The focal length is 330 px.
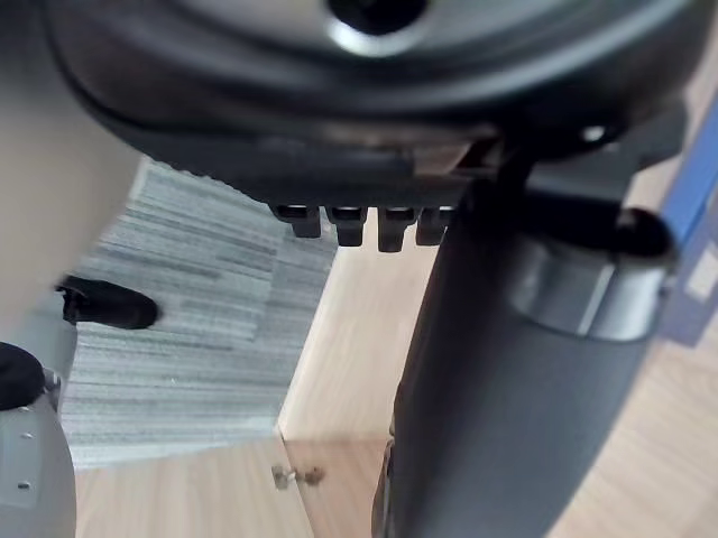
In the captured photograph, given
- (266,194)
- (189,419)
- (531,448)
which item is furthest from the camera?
(189,419)

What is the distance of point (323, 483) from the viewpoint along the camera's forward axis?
670 millimetres

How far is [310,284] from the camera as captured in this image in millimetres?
706

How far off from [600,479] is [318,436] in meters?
0.56

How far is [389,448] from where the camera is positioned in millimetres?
79

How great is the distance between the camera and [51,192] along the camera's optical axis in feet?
0.28

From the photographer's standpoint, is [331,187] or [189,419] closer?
[331,187]

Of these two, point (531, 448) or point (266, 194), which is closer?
point (531, 448)

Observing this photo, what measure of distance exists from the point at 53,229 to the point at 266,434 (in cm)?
78.1

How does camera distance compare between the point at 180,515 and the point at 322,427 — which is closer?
the point at 180,515

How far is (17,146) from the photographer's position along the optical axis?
7.2 centimetres

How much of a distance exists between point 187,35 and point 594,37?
0.04m

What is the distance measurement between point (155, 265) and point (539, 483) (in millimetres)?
648

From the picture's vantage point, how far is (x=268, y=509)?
0.59 meters

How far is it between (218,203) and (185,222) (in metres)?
0.06

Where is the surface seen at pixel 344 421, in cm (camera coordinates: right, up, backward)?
(-6.8, -32.5, -79.7)

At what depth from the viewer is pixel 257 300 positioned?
2.185 feet

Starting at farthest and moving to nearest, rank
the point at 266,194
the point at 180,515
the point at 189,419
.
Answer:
the point at 189,419 > the point at 180,515 > the point at 266,194

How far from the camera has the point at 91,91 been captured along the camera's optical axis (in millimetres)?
43

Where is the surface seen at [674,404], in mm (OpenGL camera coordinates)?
(451, -177, -494)

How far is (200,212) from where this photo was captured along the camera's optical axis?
0.56 meters

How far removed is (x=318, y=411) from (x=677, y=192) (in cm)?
71.4

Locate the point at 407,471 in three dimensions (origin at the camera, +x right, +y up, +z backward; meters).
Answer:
(0.007, -0.037, -0.066)
